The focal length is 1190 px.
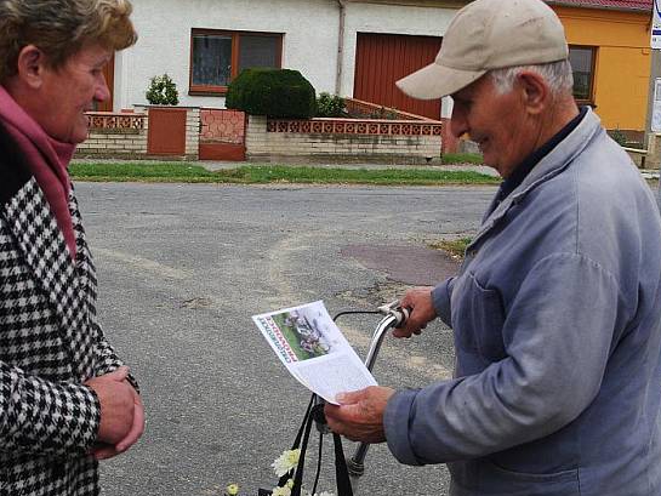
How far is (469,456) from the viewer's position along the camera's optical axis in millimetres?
2398

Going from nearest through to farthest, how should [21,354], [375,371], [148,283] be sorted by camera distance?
[21,354]
[375,371]
[148,283]

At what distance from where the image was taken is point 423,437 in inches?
96.0

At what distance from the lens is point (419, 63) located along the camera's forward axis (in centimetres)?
2863

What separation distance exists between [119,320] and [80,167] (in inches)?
437

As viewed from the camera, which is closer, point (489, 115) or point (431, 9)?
point (489, 115)

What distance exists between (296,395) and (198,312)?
2.21 m

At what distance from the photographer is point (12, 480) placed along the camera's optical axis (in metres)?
2.28

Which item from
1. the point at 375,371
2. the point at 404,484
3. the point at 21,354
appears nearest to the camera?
the point at 21,354

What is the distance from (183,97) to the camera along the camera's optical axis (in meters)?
26.5

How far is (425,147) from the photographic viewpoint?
24.1 m

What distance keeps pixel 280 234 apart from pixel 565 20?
20.2 m

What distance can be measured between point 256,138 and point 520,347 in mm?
20749

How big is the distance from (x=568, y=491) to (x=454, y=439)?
0.84 feet

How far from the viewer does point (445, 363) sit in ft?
25.7

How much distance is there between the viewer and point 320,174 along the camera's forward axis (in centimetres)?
2057

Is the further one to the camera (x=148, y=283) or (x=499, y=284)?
(x=148, y=283)

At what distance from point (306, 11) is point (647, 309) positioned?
997 inches

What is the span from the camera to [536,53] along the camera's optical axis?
2396mm

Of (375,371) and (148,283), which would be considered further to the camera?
(148,283)

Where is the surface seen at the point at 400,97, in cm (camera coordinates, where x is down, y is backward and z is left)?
(-361, -2878, -168)

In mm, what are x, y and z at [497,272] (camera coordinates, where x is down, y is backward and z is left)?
(48, -2392, -333)

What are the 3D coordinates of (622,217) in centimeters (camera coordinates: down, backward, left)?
(-6, -235, -57)
